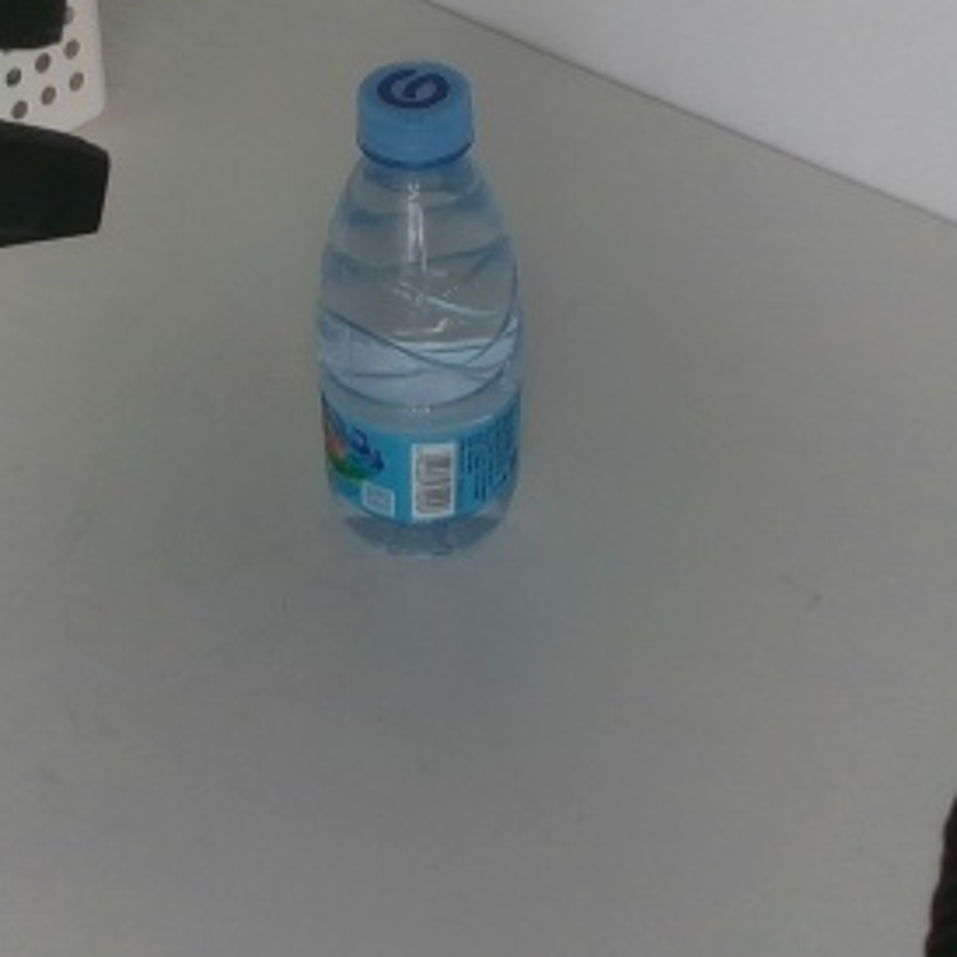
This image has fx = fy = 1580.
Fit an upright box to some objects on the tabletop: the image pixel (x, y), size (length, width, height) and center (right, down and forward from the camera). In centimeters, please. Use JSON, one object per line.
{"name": "clear plastic water bottle", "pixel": [417, 319], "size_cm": [4.8, 4.7, 16.8], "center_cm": [-1.7, -3.2, 47.1]}

